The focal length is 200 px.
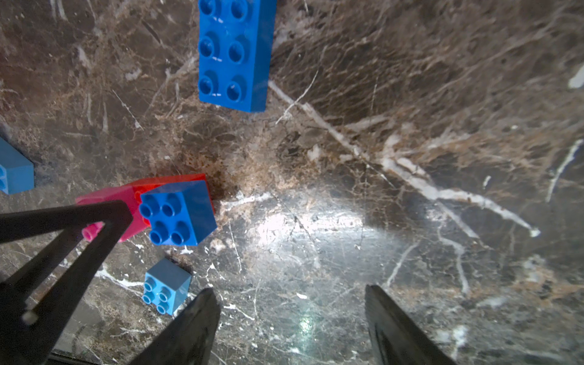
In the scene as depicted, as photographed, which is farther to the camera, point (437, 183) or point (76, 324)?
point (76, 324)

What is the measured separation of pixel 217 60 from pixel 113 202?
109 mm

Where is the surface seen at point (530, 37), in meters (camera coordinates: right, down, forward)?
(0.097, -0.055, 0.083)

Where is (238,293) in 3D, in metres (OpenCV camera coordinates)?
(-0.046, 0.091, 0.179)

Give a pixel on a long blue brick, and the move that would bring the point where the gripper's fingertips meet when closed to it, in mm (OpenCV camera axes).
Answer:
(235, 53), offset (-27, -108, 3)

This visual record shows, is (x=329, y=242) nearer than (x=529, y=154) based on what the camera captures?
No

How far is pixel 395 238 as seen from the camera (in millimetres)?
124

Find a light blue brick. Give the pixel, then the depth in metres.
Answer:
(166,285), 0.174 metres

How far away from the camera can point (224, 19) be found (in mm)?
97

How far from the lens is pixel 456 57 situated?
91 mm

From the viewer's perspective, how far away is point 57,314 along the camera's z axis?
0.097 metres

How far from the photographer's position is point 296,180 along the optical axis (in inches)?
5.17

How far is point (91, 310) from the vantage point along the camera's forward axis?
27.4cm

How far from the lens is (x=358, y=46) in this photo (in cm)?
10.0

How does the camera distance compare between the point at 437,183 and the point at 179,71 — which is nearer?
the point at 437,183

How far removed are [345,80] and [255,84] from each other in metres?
0.047

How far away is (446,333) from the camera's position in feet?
0.437

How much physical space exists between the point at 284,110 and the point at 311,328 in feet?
0.522

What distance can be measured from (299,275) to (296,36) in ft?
0.474
